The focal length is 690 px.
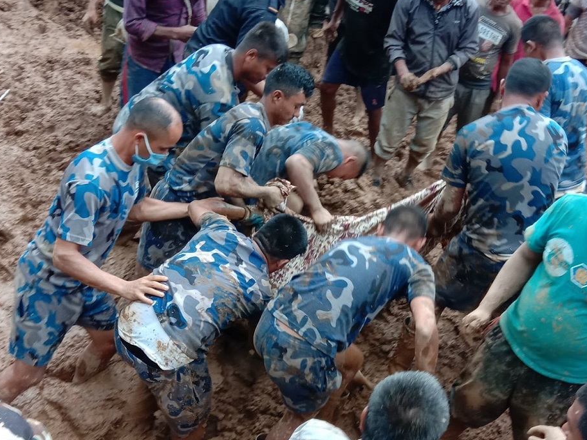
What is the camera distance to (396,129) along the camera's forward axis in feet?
17.8

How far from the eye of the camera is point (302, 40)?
6.39 m

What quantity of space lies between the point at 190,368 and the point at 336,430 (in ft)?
3.96

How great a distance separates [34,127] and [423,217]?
3.96 m

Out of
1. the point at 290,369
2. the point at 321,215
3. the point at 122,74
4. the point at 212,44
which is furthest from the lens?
the point at 122,74

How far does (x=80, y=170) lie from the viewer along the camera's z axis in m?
3.14

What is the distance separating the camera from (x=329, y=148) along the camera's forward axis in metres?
3.56

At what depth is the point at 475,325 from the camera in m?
2.97

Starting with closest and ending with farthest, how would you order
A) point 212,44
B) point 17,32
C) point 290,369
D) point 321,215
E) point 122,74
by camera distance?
point 290,369
point 321,215
point 212,44
point 122,74
point 17,32

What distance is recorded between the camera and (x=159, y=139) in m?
3.25

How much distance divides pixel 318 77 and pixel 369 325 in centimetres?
382

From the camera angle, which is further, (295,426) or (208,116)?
(208,116)

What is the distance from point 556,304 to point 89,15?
465 centimetres

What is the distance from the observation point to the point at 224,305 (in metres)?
3.16

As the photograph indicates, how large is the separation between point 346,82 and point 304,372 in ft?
11.2

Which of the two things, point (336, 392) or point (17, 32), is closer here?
point (336, 392)

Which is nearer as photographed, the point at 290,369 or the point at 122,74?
the point at 290,369

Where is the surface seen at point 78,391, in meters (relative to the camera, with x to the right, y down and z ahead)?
(-1.21, 0.97, 3.88)

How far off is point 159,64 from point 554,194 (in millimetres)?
2961

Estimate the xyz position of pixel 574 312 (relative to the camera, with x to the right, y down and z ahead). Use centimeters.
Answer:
(116, 38, 278)

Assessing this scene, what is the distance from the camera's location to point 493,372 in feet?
10.1

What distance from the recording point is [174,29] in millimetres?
4973

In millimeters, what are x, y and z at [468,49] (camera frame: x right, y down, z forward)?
(1308, -1268, 5232)
